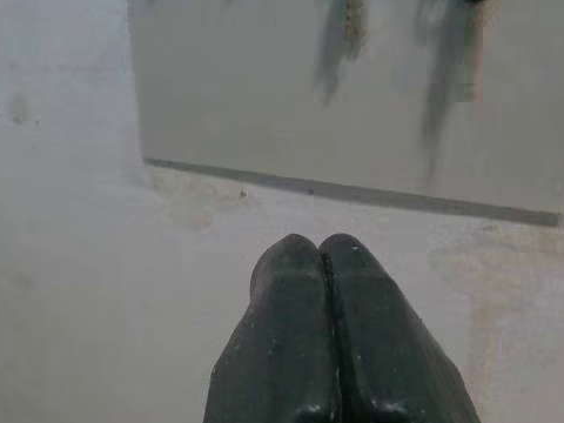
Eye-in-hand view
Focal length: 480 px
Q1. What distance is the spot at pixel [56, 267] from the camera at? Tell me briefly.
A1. Close to 460 millimeters.

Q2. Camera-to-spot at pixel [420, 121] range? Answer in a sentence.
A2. The depth is 265 millimeters.

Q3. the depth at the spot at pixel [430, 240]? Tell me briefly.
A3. Estimated at 286 millimeters.

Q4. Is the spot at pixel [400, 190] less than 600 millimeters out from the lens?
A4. Yep

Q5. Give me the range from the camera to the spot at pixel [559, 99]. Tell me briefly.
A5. Approximately 234 millimeters.

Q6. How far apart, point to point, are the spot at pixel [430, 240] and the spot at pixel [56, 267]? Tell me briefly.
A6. Just about 359 millimeters.

